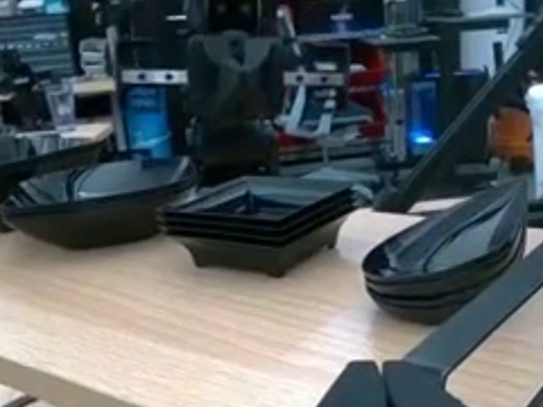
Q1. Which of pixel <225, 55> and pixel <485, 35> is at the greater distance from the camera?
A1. pixel <485, 35>

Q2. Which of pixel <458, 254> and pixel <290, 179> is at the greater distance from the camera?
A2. pixel <290, 179>

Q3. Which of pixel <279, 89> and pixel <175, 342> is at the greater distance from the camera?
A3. pixel <279, 89>

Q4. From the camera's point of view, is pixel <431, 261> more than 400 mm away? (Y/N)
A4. N

